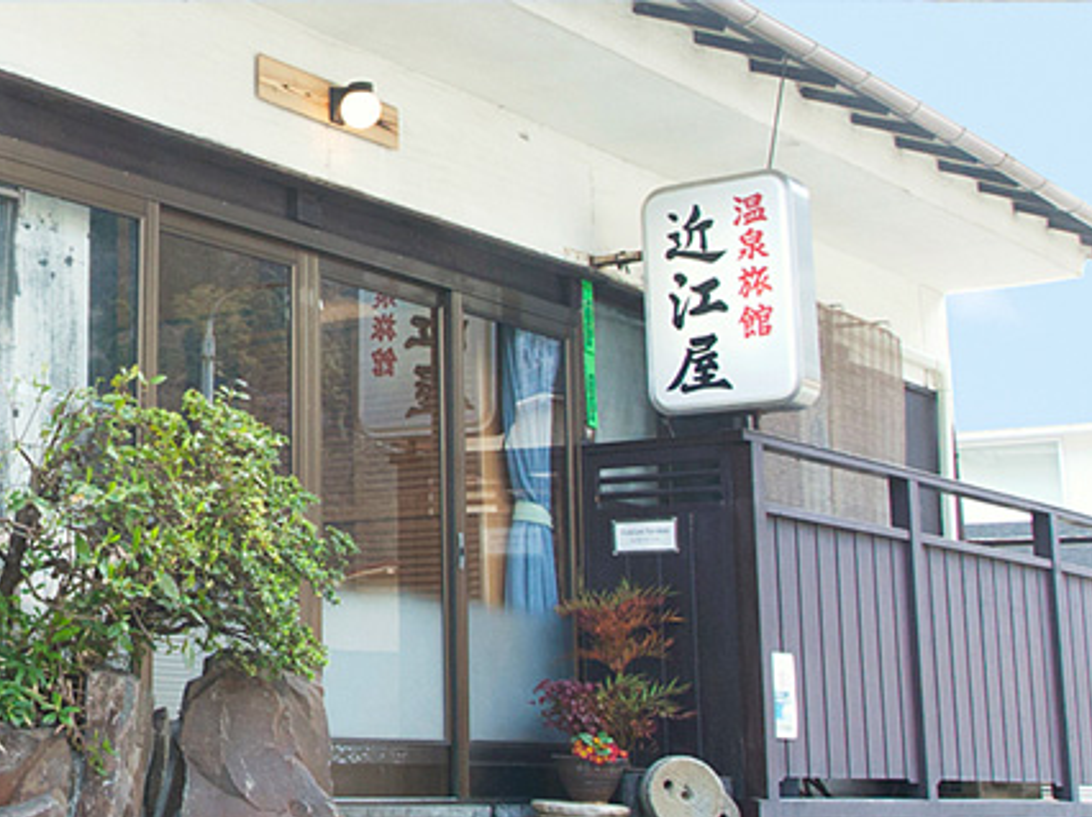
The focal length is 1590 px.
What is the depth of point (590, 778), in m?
6.76
